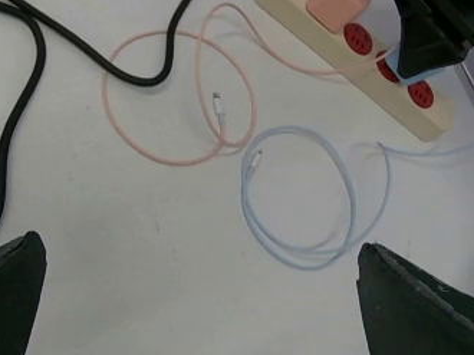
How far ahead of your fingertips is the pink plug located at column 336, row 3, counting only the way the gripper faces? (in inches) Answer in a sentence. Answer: Looking down the gripper's axis, the fingertips are behind the pink plug located at column 336, row 3 by 15.1 inches.
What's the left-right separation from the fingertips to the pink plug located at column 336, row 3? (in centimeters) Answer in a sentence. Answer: The lateral move that lines the hand up with the pink plug located at column 336, row 3 is 10.8 centimeters right.
